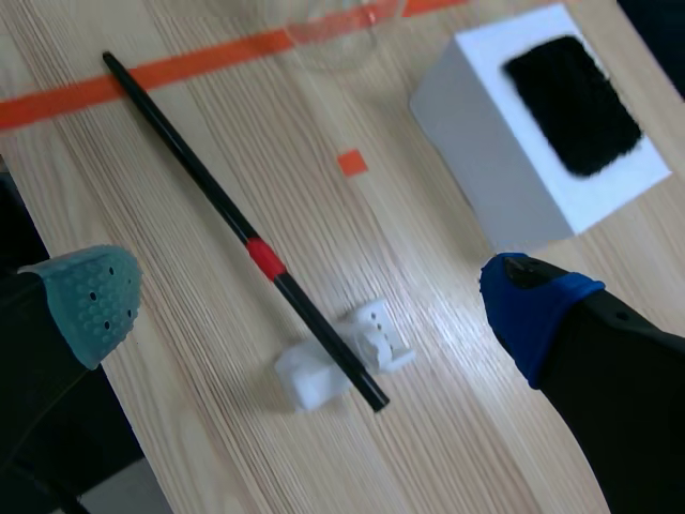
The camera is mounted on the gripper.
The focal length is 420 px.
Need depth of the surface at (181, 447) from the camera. 0.243m
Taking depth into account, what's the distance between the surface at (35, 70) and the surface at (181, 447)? 0.260m
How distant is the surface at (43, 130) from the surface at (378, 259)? 0.236m
